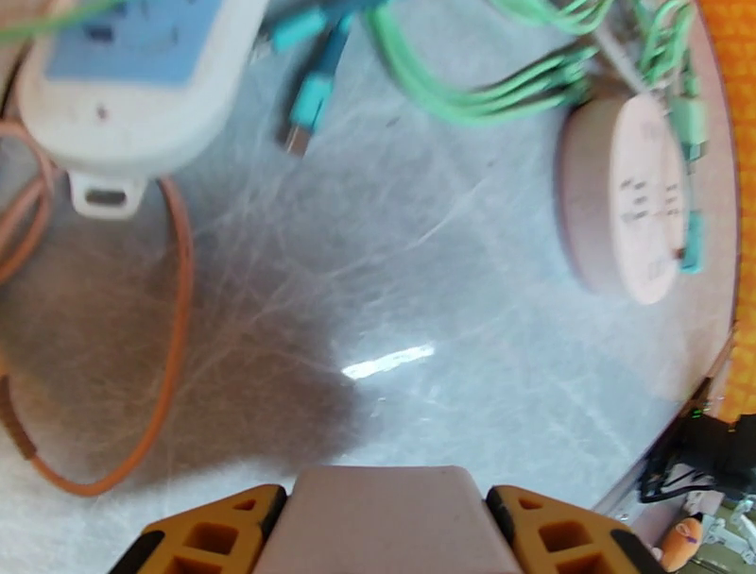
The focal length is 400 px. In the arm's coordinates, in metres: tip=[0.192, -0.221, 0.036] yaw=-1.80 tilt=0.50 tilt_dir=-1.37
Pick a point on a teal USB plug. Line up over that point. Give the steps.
Teal USB plug: at (312, 94)
Where the gripper would land: (346, 445)
Error right in the picture ≈ -0.009 m
Error up in the picture ≈ 0.095 m
Picture right, in the arm's axes = (cos(yaw), sin(yaw)) = (cos(-1.80), sin(-1.80)) = (-0.227, -0.974)
Picture up, in the arm's axes = (-sin(yaw), cos(yaw)) = (0.974, -0.227)
Move = error right × picture right + error up × picture up = -0.009 × (-0.227, -0.974) + 0.095 × (0.974, -0.227) = (0.095, -0.013) m
Target = tip + move = (0.192, -0.221) + (0.095, -0.013) = (0.287, -0.234) m
Distance to move = √(0.095² + (-0.013)²) = 0.096 m
Already lined up (within 0.02 m)? 0.096 ≥ 0.02, so no
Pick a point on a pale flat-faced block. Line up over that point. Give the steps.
Pale flat-faced block: at (378, 504)
Where the gripper would land: (346, 445)
Error right in the picture ≈ -0.009 m (measured in the arm's xy plane; from this camera angle, the point appears right of the landing spot)
Error up in the picture ≈ 0.013 m (measured in the arm's xy plane; from this camera angle, the point appears below the landing spot)
Picture right, in the arm's axes = (cos(yaw), sin(yaw)) = (cos(-1.80), sin(-1.80)) = (-0.227, -0.974)
Picture up, in the arm's axes = (-sin(yaw), cos(yaw)) = (0.974, -0.227)
Move = error right × picture right + error up × picture up = -0.009 × (-0.227, -0.974) + 0.013 × (0.974, -0.227) = (0.015, 0.006) m
Target = tip + move = (0.192, -0.221) + (0.015, 0.006) = (0.207, -0.215) m
Distance to move = √(0.015² + 0.006²) = 0.016 m
Already lined up (within 0.02 m)? 0.016 < 0.02, so yes
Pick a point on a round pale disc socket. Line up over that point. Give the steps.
Round pale disc socket: at (628, 189)
Where the gripper would land: (346, 445)
Error right in the picture ≈ 0.109 m
Error up in the picture ≈ 0.080 m
Picture right, in the arm's axes = (cos(yaw), sin(yaw)) = (cos(-1.80), sin(-1.80)) = (-0.227, -0.974)
Picture up, in the arm's axes = (-sin(yaw), cos(yaw)) = (0.974, -0.227)
Move = error right × picture right + error up × picture up = 0.109 × (-0.227, -0.974) + 0.080 × (0.974, -0.227) = (0.053, -0.124) m
Target = tip + move = (0.192, -0.221) + (0.053, -0.124) = (0.245, -0.345) m
Distance to move = √(0.053² + (-0.124)²) = 0.135 m
Already lined up (within 0.02 m)? 0.135 ≥ 0.02, so no
